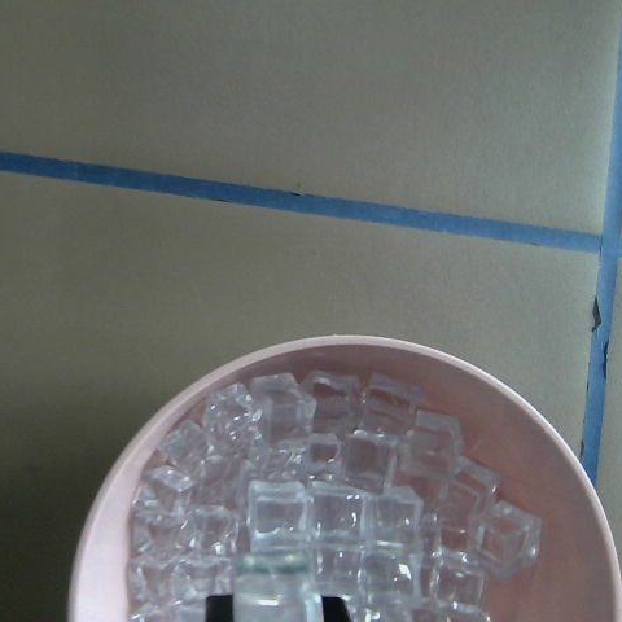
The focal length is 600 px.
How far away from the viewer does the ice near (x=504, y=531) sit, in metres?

0.257 m

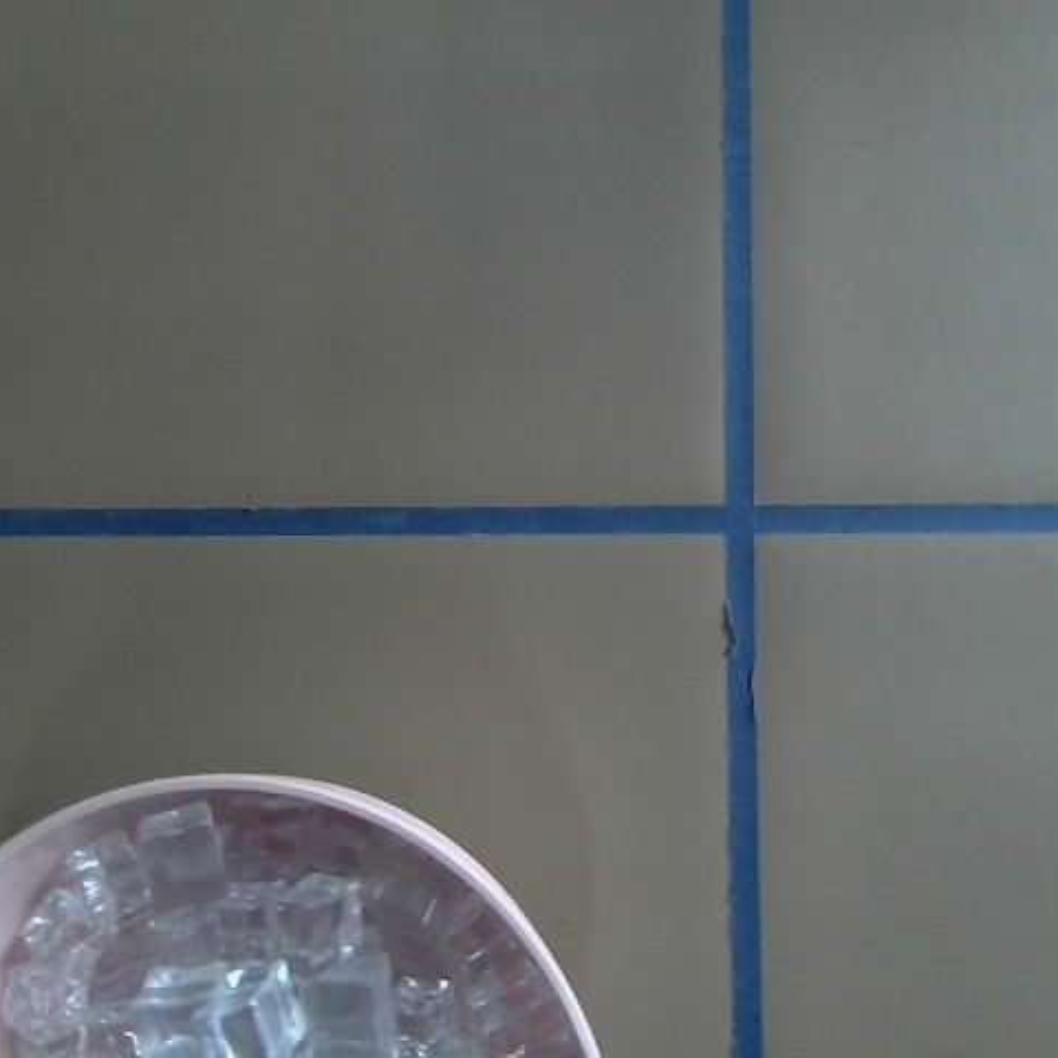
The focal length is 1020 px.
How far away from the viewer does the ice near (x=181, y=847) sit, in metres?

0.310 m

